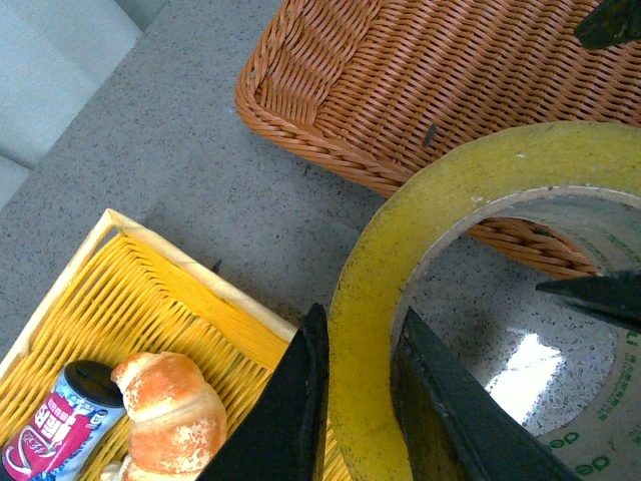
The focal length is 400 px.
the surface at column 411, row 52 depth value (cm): 29
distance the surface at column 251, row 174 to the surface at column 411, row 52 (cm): 15
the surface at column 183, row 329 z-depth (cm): 28
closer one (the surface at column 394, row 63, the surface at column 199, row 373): surface at column 199, row 373
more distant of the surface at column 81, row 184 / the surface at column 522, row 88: surface at column 81, row 184
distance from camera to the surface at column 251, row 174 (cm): 31
